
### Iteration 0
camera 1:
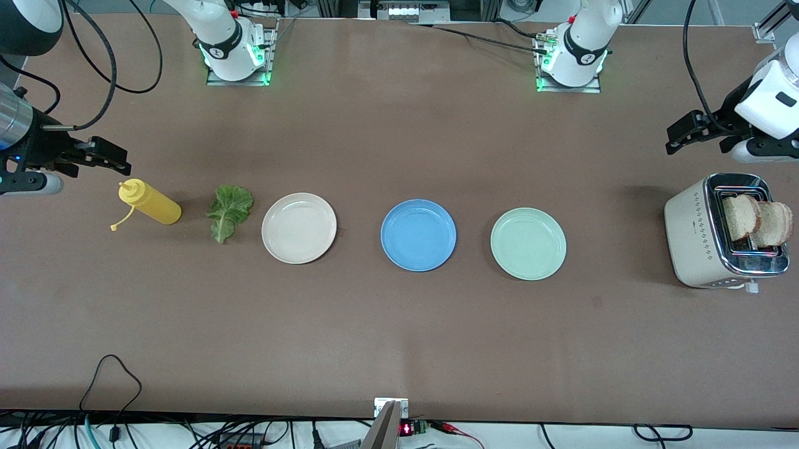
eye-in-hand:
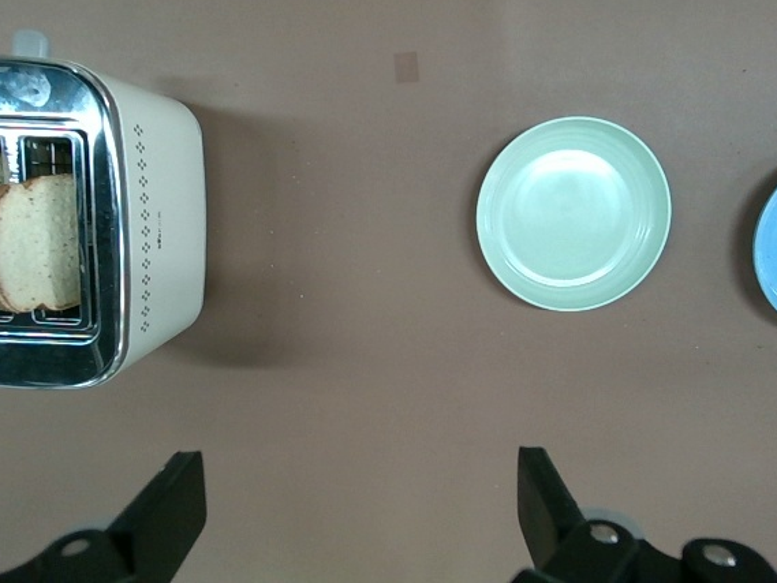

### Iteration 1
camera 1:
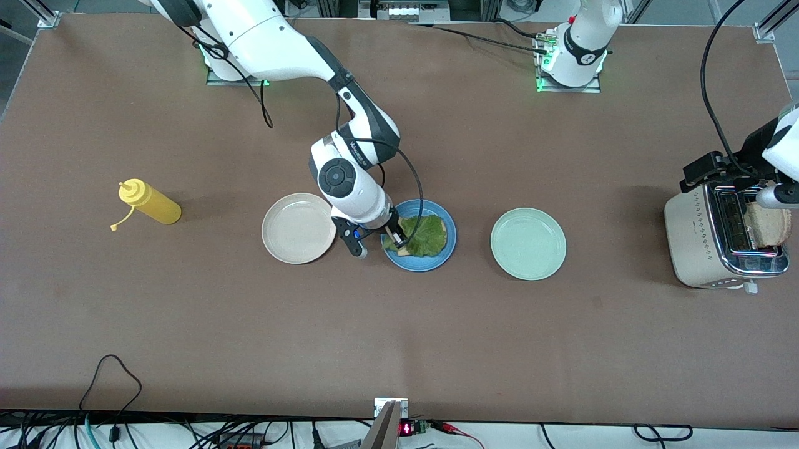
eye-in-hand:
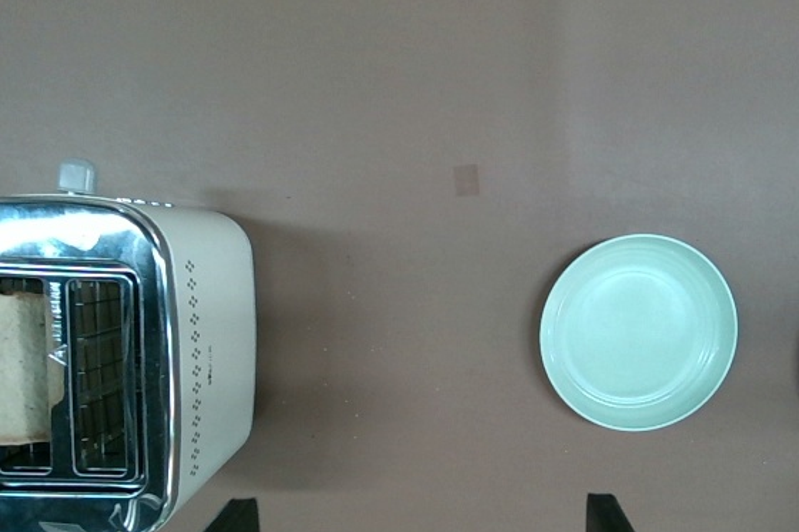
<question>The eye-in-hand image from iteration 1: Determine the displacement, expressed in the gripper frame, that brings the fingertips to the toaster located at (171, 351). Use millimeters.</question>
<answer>Left: 192 millimeters, then up: 7 millimeters, then forward: 221 millimeters.</answer>
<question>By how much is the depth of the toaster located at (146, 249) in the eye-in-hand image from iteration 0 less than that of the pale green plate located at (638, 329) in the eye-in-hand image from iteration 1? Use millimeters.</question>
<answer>140 millimeters.</answer>
